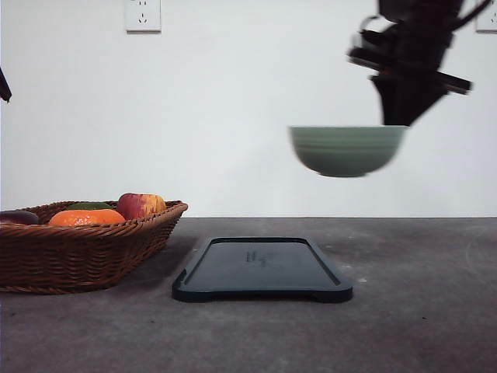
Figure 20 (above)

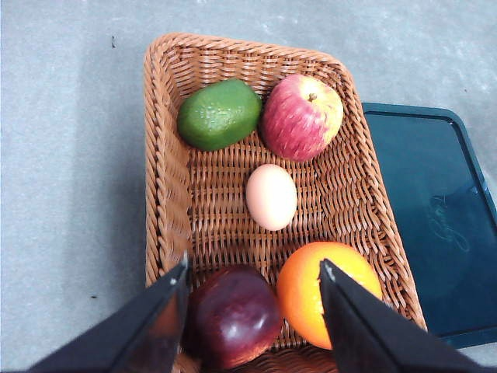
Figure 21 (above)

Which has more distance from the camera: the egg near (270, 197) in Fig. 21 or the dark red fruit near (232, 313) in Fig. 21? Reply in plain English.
For the dark red fruit near (232, 313) in Fig. 21 versus the egg near (270, 197) in Fig. 21, the deeper object is the egg.
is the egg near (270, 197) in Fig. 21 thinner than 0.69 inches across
no
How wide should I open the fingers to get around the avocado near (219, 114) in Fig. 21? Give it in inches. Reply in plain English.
Side to side, the width of the avocado near (219, 114) in Fig. 21 is about 2.1 inches.
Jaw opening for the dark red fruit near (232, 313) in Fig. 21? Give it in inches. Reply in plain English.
In reality, the dark red fruit near (232, 313) in Fig. 21 is 2.7 inches wide.
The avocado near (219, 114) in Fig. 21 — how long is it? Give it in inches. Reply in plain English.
The estimated length of the avocado near (219, 114) in Fig. 21 is 3.1 inches.
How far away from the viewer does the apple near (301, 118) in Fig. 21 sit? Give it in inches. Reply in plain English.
The z-distance from the camera to the apple near (301, 118) in Fig. 21 is 11.6 inches.
